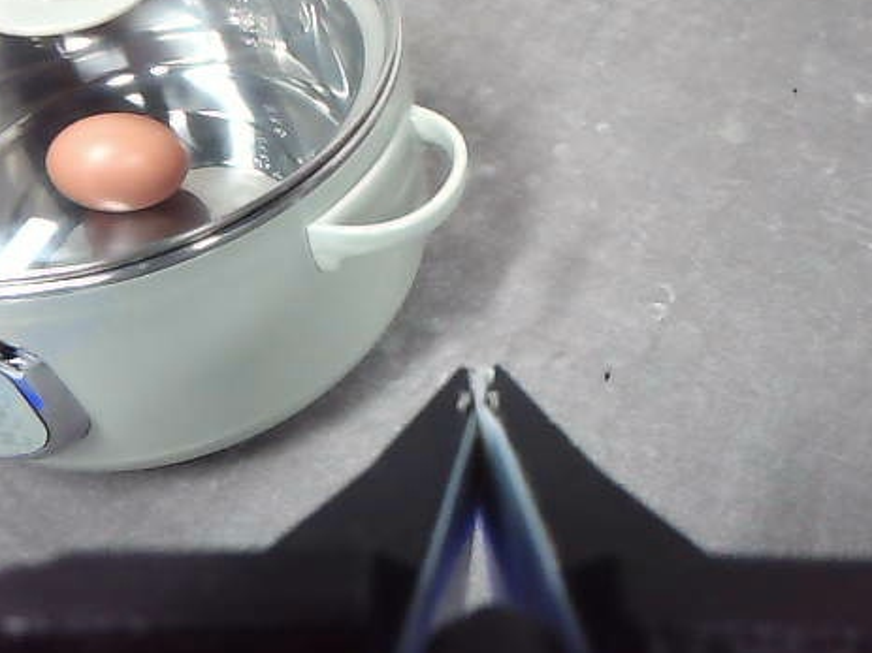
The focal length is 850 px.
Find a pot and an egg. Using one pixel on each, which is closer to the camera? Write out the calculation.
Pot: pixel (202, 320), depth ≈ 28.3 cm
Egg: pixel (119, 160), depth ≈ 36.1 cm
Comparison: 28.3 < 36.1
Closer: pot
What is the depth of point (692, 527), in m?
0.34
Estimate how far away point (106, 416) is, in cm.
29.7
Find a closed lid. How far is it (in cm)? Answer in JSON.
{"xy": [202, 2], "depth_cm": 41.1}
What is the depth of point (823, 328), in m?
0.40
